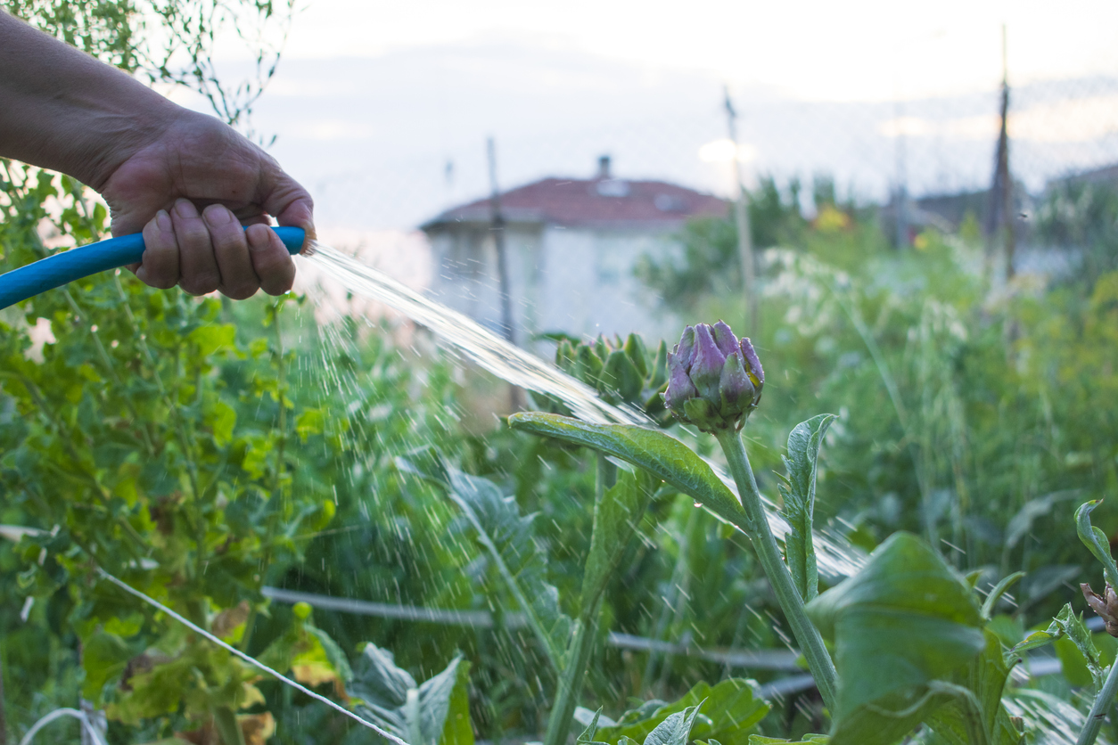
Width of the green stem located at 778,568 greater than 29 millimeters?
no
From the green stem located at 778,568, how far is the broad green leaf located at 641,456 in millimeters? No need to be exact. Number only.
132
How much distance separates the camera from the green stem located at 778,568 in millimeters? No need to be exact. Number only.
789
